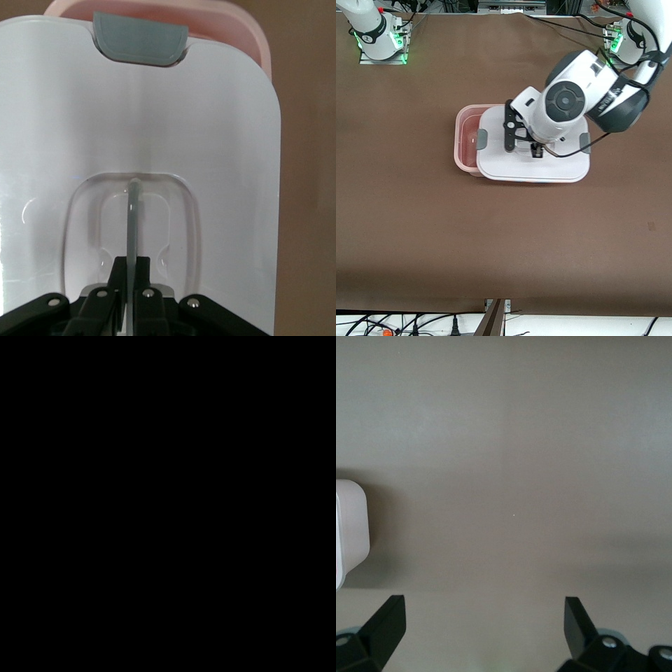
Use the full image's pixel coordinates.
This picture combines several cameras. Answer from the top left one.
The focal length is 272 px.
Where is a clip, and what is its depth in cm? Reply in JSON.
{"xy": [140, 40], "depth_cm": 18.0}
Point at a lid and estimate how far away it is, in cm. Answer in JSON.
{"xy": [26, 139], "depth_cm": 17.2}
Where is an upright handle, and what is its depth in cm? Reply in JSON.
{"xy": [133, 209], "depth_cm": 17.5}
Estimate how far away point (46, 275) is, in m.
0.179
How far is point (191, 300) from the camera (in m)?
0.110
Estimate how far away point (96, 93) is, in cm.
18.1
